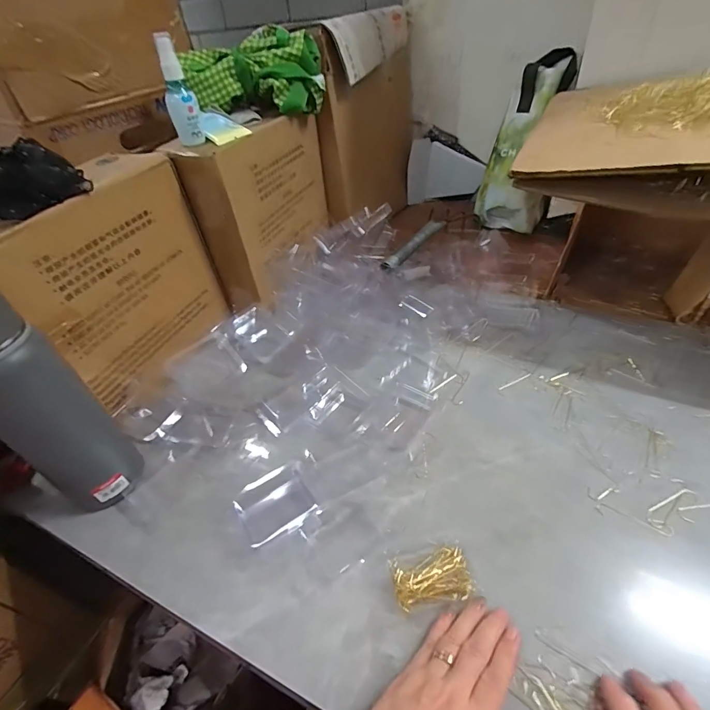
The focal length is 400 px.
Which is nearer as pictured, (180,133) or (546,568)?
(546,568)

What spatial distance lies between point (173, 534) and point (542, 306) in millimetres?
598

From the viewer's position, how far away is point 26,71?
0.545m

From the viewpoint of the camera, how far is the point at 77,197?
440 millimetres

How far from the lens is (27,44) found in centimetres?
54.7

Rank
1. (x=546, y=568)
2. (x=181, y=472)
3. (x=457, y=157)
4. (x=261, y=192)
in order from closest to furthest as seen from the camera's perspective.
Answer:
(x=546, y=568)
(x=181, y=472)
(x=261, y=192)
(x=457, y=157)

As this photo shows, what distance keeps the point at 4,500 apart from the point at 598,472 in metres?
0.695

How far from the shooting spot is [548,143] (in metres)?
0.529

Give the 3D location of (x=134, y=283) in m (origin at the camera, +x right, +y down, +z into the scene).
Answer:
(-0.286, -0.092, 0.523)

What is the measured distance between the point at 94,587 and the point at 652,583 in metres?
0.775

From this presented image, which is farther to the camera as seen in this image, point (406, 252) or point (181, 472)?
point (406, 252)

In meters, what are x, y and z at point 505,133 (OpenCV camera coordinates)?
(0.296, -0.436, 0.796)

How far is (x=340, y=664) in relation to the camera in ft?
1.094

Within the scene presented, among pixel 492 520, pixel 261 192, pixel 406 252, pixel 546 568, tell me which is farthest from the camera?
pixel 406 252

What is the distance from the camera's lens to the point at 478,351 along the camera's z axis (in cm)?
59.1

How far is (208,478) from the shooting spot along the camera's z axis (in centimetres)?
47.4

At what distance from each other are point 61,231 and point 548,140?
0.599m

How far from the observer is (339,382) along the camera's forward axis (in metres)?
0.553

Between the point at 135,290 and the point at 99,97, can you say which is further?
the point at 99,97

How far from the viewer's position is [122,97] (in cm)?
65.2

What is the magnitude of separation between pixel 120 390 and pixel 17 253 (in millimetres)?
203

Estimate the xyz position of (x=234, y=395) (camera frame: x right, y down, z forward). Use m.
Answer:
(-0.167, 0.056, 0.562)
